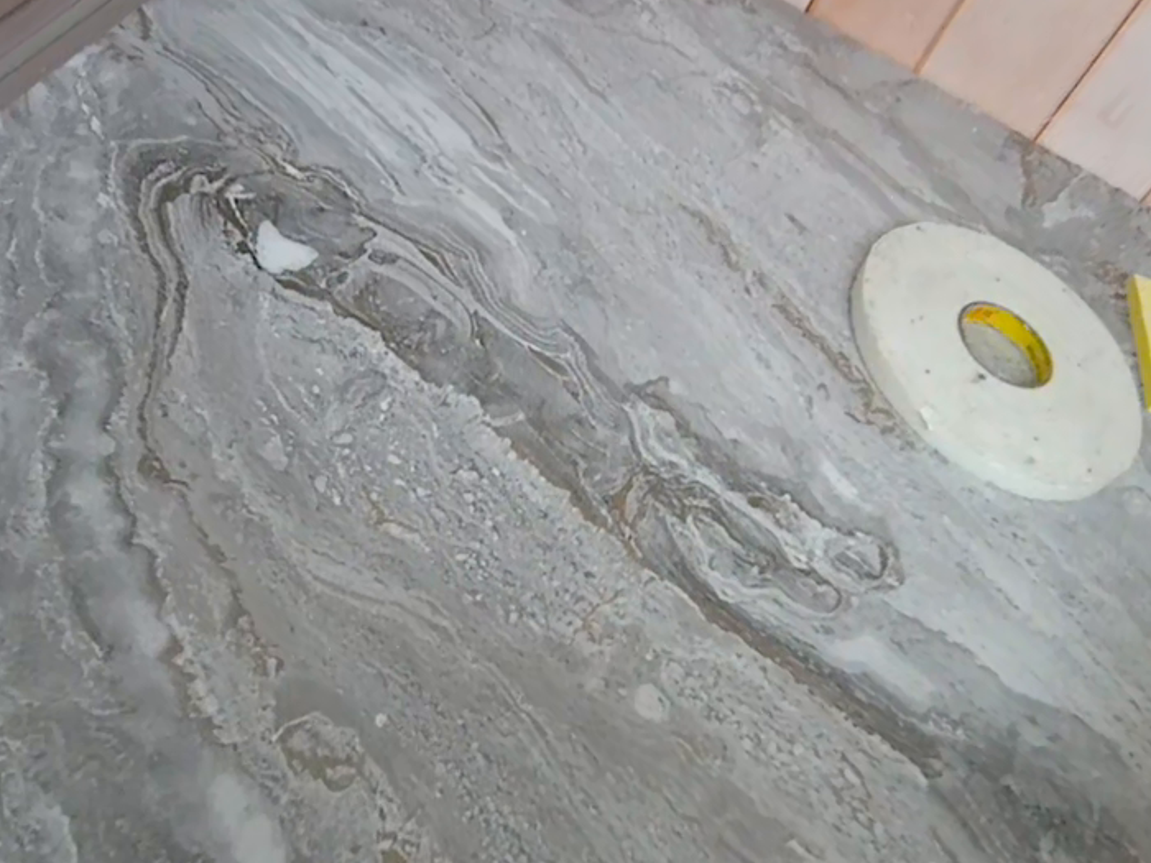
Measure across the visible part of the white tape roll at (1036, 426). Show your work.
Real size ≈ 12.1 cm
Opposite edges: (876, 243), (1112, 479)
Apparent size = √((1112 - 876)² + (479 - 243)²) = 334 px
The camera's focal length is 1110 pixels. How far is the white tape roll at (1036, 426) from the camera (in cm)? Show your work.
Distance = focal length × real size / apparent size = 1110 × 12.1 / 334 = 40.2 cm
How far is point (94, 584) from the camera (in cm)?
28.1
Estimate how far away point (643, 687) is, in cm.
31.0
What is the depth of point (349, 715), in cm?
28.1
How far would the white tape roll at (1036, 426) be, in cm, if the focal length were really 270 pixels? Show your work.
Distance = focal length × real size / apparent size = 270 × 12.1 / 334 = 9.8 cm
